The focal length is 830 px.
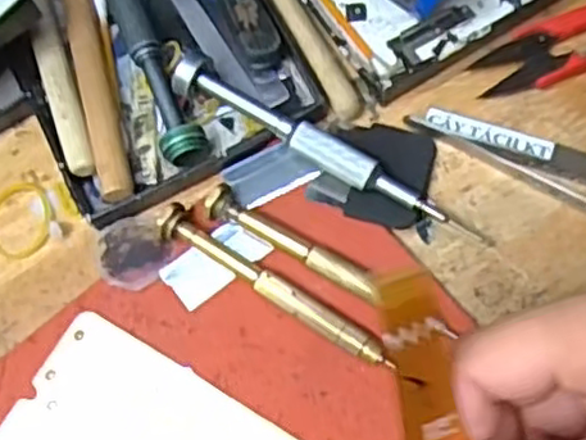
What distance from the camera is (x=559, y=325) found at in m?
0.200

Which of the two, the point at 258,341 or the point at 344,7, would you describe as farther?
the point at 344,7

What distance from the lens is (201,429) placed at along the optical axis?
28.2 centimetres

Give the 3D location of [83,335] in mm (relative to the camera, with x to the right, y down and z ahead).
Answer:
(-73, 40, 298)

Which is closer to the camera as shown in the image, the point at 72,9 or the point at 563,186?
the point at 563,186

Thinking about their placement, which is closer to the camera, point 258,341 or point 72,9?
point 258,341

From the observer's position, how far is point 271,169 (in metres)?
0.313

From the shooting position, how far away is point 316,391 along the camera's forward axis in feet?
0.925

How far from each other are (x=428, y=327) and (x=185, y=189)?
5.26 inches

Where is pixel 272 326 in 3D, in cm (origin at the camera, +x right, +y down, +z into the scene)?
(-0.7, 3.7, 29.3)

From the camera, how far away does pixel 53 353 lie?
297 millimetres

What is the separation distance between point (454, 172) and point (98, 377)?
0.478 feet

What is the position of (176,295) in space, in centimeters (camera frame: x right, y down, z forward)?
(-4.1, 2.7, 30.0)

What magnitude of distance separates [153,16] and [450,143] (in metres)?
0.128

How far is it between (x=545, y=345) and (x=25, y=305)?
194 mm

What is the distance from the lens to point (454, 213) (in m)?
0.300

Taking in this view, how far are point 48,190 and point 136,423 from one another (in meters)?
0.096

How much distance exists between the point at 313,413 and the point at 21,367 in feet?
0.341

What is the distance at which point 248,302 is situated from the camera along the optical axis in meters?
0.297

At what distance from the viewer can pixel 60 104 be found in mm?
319

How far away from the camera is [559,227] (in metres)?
0.293
